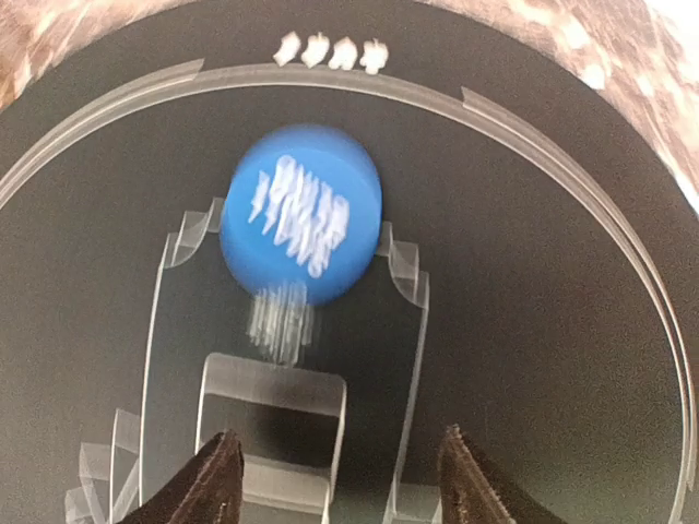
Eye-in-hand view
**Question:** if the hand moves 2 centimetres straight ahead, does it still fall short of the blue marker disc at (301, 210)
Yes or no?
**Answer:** Yes.

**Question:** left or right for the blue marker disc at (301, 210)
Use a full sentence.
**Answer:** The lateral correction needed for the blue marker disc at (301, 210) is to the left.

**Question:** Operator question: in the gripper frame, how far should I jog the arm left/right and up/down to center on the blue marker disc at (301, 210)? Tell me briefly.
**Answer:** Go 1.2 centimetres left and 5.3 centimetres up.

